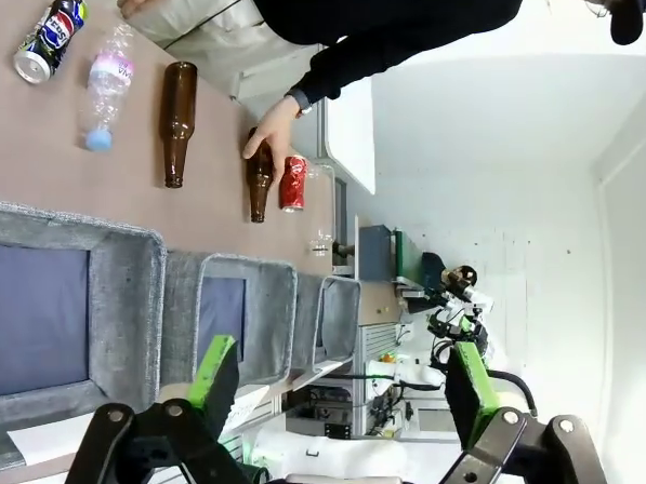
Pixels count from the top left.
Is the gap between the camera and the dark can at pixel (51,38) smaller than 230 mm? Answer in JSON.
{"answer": false}
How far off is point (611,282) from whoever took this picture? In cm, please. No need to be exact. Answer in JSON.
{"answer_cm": 277}
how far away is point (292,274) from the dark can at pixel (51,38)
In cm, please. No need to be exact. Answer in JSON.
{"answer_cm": 56}
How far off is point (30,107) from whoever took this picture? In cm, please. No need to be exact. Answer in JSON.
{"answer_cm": 34}
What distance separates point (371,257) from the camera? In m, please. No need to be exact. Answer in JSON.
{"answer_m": 2.20}
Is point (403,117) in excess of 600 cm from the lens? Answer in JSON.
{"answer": false}
